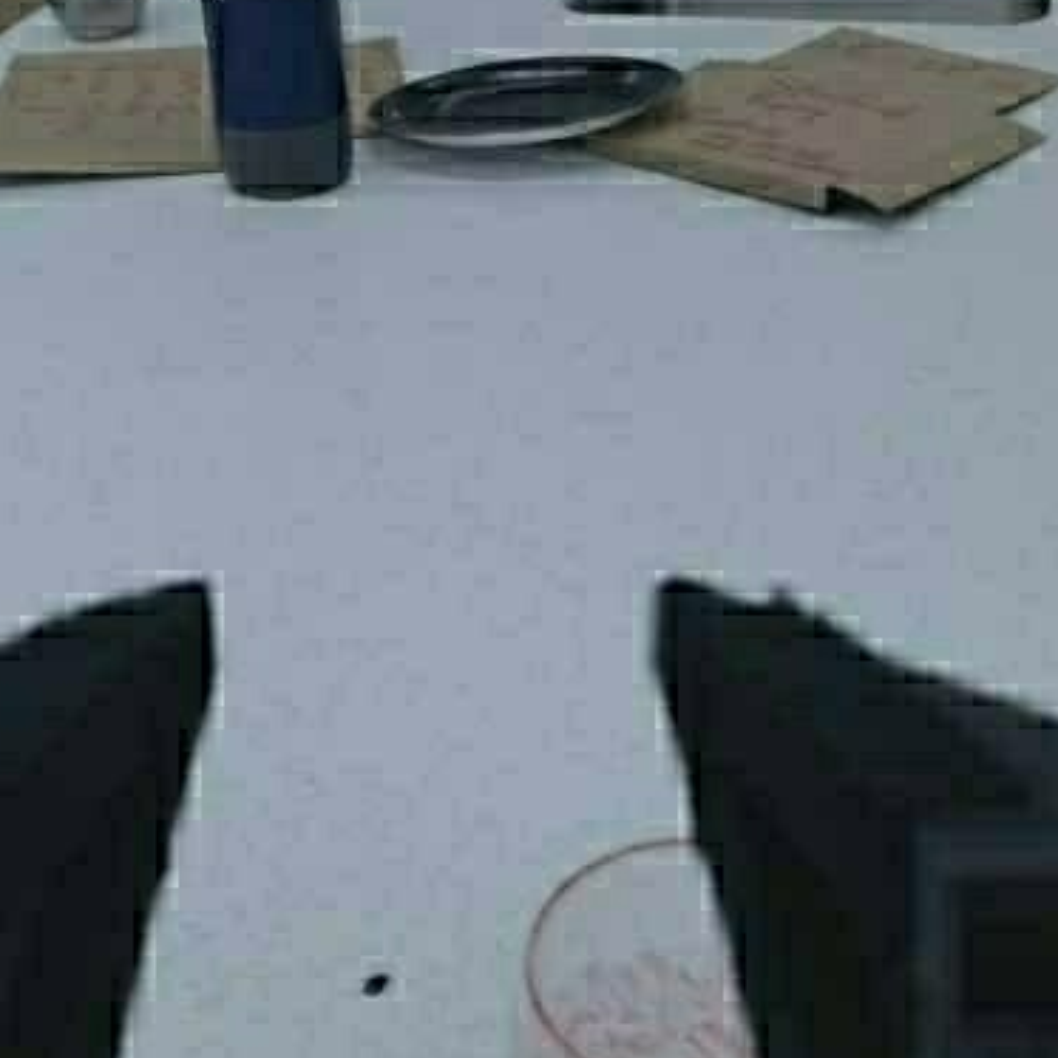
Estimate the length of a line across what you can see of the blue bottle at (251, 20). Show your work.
Physical size ≈ 8.1 cm
Endpoints: (205, 25), (338, 12)
Apparent size = √((338 - 205)² + (25 - 12)²) = 134 px
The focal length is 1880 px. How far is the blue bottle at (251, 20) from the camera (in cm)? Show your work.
Distance = focal length · physical size / apparent size = 1880 · 8.1 / 134 = 113.6 cm
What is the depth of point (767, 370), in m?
0.952
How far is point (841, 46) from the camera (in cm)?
134.5
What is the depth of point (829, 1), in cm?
167.9
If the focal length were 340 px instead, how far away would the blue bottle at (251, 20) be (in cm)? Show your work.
Distance = focal length · physical size / apparent size = 340 · 8.1 / 134 = 20.6 cm
